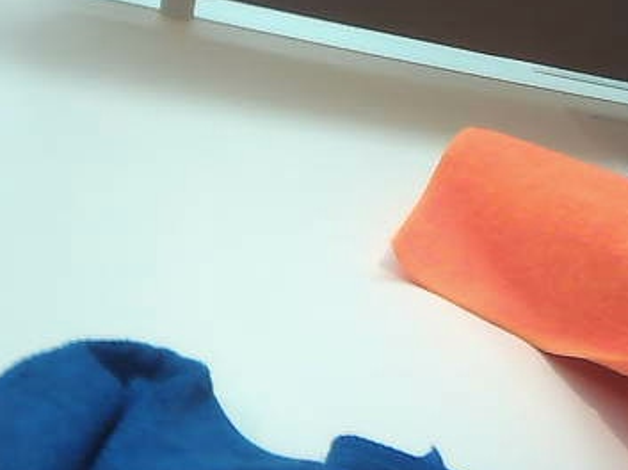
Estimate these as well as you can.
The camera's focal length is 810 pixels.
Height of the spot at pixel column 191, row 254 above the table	0.0 inches.
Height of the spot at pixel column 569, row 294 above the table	1.2 inches.
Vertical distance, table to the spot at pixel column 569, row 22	2.2 inches.
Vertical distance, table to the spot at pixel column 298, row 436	0.0 inches.
